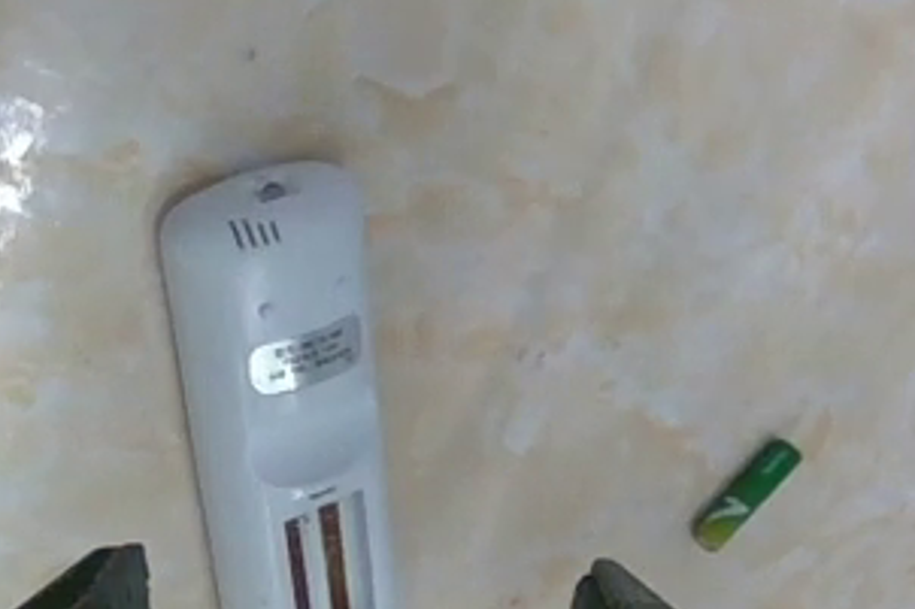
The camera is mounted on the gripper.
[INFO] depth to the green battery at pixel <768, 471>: 41.9 cm
